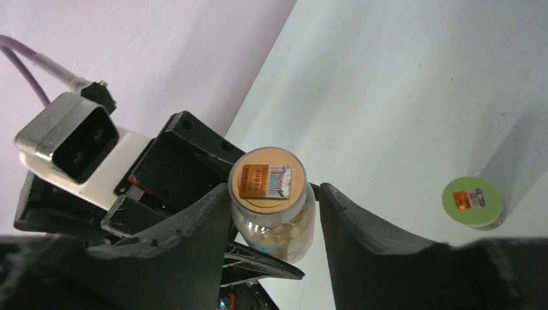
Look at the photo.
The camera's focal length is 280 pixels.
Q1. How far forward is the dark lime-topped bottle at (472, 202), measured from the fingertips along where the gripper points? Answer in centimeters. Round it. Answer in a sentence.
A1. Along where the gripper points, the separation between its tips and the dark lime-topped bottle at (472, 202) is 6 centimetres.

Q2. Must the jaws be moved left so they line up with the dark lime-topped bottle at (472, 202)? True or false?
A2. False

